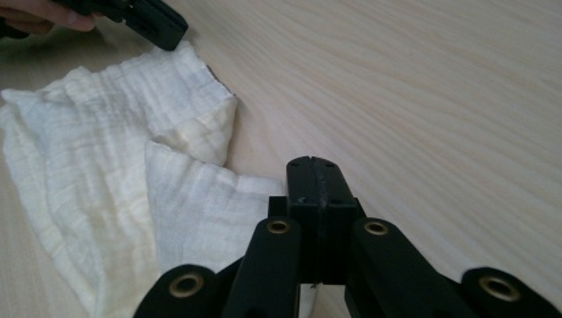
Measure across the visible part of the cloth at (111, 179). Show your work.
True size ≈ 14.5 cm
Edges: (29, 223), (234, 116)
Size in pixels = √((234 − 29)² + (223 − 116)²) = 231 px
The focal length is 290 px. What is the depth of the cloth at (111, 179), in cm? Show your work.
Depth = focal length × true size ÷ size in pixels = 290 × 14.5 ÷ 231 = 18.2 cm
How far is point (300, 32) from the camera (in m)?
0.252
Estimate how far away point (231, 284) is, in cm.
6.2
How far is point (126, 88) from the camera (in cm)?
23.7
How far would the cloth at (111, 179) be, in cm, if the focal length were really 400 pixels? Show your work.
Depth = focal length × true size ÷ size in pixels = 400 × 14.5 ÷ 231 = 25.1 cm
